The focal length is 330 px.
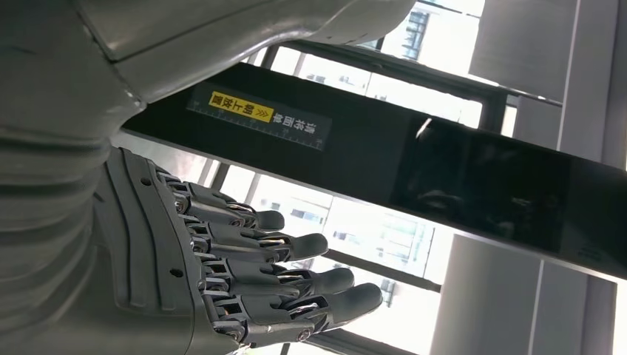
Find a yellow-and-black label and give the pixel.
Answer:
[259,115]

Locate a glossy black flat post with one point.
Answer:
(458, 178)

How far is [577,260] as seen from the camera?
29.1cm
